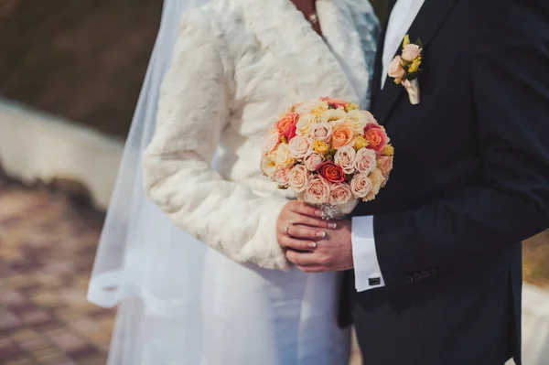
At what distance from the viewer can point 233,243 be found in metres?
1.94

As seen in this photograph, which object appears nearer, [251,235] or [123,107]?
[251,235]

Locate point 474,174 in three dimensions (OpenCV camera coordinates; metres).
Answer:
(0.51, -0.02, 1.71)

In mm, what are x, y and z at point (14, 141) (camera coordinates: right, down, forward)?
(-2569, -406, 6668)

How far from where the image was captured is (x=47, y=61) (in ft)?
25.1

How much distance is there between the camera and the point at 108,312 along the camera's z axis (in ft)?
14.3

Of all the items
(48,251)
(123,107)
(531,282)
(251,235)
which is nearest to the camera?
(251,235)

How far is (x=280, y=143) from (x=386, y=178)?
10.7 inches

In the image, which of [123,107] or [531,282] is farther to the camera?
[123,107]

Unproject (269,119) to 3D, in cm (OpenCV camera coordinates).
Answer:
(-1, -18, 197)

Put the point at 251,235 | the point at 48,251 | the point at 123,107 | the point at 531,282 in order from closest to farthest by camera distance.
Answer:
the point at 251,235 → the point at 531,282 → the point at 48,251 → the point at 123,107

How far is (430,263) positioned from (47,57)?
271 inches

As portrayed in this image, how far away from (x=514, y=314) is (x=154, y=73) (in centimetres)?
140

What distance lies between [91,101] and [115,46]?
2.24 feet

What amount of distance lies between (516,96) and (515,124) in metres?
0.07

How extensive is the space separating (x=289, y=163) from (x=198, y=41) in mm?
530

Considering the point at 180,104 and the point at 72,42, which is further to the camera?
the point at 72,42

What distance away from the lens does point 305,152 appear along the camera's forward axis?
61.7 inches

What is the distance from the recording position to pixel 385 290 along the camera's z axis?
73.5 inches

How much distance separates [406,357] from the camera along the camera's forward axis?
1849 millimetres

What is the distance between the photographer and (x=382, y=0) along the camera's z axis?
4848mm

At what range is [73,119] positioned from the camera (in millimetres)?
6910

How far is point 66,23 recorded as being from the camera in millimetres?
7691
